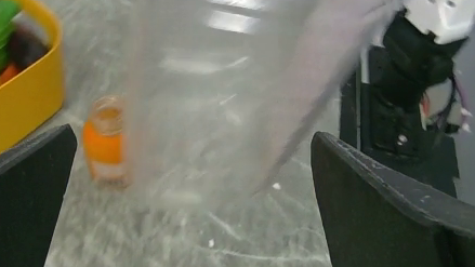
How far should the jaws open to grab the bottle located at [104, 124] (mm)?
40 millimetres, roughly.
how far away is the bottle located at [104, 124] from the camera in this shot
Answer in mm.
Its depth is about 420 millimetres.
